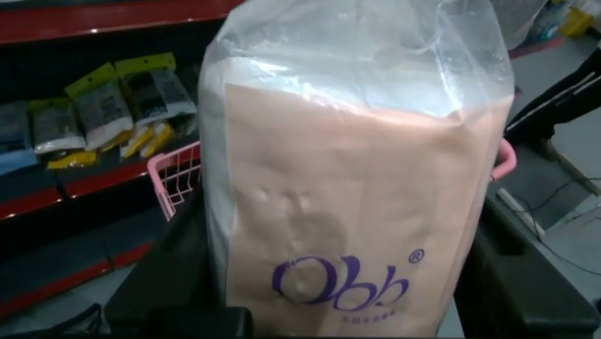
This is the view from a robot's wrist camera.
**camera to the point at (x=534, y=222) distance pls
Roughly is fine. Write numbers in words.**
one thousand five hundred seventy-six millimetres

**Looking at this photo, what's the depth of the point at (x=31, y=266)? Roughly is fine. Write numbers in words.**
one thousand ten millimetres

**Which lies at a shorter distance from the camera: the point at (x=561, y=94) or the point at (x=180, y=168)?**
the point at (x=180, y=168)

